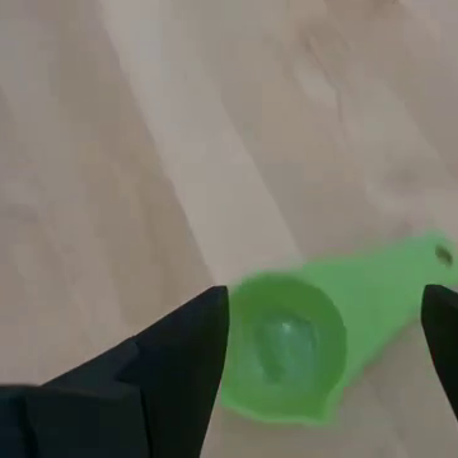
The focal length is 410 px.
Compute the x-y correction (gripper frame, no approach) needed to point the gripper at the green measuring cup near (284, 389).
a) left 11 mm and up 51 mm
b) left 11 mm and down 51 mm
b)
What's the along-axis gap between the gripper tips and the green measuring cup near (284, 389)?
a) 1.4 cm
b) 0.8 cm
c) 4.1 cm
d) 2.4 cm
d)
